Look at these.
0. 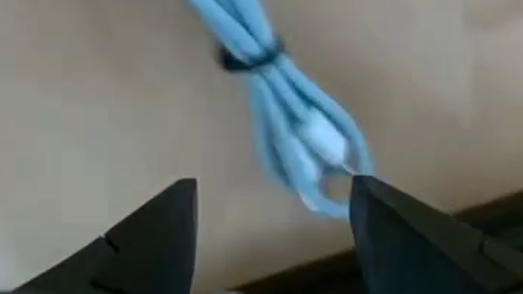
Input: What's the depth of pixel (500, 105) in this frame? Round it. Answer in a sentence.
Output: Pixel (500, 105) has a depth from the camera of 6 in.
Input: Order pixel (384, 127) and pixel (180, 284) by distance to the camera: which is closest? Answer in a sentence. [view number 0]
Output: Between pixel (384, 127) and pixel (180, 284), the one that comes first in depth is pixel (180, 284).
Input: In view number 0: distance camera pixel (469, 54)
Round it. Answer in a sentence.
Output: Seen from the camera, pixel (469, 54) lies at a depth of 6 in.
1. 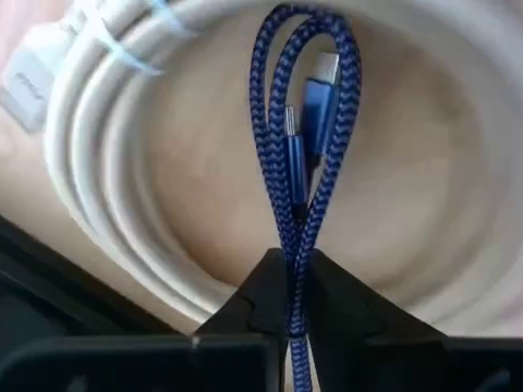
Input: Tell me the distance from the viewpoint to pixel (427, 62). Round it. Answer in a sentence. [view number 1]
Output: The depth at pixel (427, 62) is 4 in.
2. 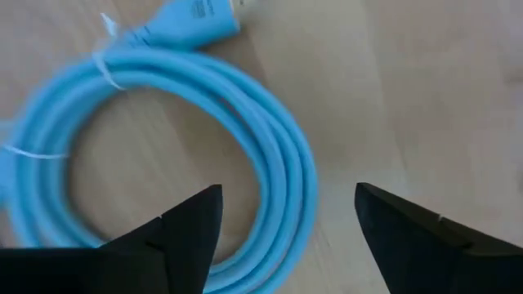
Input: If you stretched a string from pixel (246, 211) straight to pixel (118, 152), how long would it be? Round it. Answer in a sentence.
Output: Taking depth into account, pixel (246, 211) and pixel (118, 152) are 3 in apart.
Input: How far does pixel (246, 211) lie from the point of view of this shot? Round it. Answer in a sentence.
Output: In this image, the depth of pixel (246, 211) is roughly 5 in.
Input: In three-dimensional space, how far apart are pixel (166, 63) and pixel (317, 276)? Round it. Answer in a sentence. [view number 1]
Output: Going straight from pixel (166, 63) to pixel (317, 276) covers 3 in.
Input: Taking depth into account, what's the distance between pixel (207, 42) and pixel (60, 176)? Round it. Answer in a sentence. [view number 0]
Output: The distance separating pixel (207, 42) and pixel (60, 176) is roughly 3 in.
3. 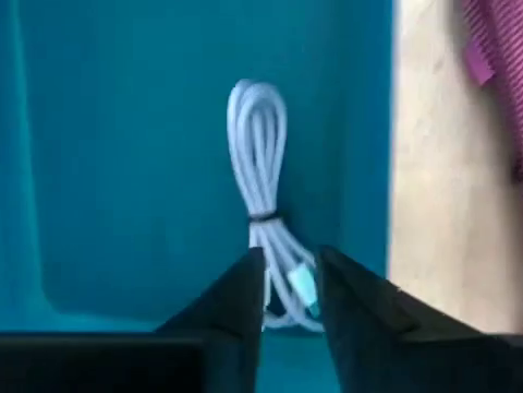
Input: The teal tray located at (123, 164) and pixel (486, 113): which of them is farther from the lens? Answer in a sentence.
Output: Measured from the camera, the farther of the teal tray located at (123, 164) and pixel (486, 113) is the teal tray located at (123, 164).
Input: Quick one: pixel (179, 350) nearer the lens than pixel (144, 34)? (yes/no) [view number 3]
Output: yes
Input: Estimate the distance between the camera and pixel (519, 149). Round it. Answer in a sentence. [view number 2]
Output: Seen from the camera, pixel (519, 149) lies at a depth of 5 in.
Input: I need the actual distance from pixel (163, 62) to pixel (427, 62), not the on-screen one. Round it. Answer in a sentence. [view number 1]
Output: A straight line from pixel (163, 62) to pixel (427, 62) would be 3 in long.
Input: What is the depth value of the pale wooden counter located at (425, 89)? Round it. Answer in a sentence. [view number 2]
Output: The picture puts the pale wooden counter located at (425, 89) at a depth of 4 in.
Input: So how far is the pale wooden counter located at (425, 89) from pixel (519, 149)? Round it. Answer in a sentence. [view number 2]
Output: The straight-line distance between the pale wooden counter located at (425, 89) and pixel (519, 149) is 2 in.
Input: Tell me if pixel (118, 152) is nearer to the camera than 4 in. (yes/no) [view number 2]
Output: no
